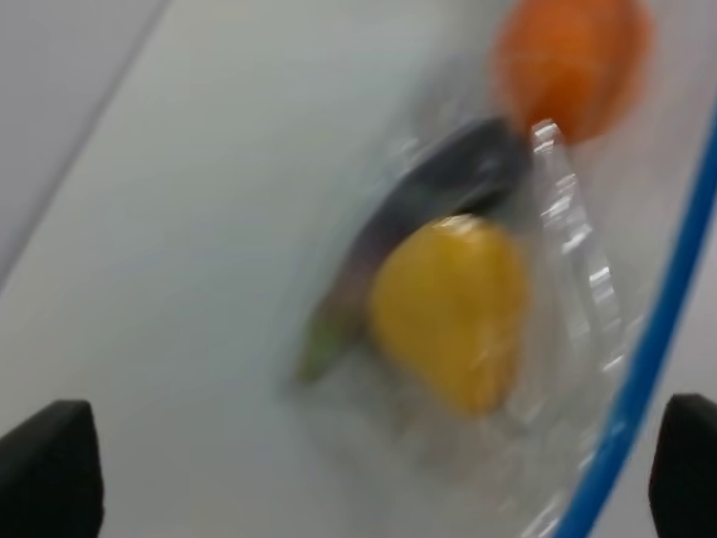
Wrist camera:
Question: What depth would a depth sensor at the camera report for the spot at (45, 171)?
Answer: Approximately 52.2 cm

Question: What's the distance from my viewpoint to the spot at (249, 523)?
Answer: Approximately 36.5 cm

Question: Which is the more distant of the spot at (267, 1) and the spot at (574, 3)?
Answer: The spot at (267, 1)

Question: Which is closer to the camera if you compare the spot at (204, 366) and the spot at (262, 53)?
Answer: The spot at (204, 366)

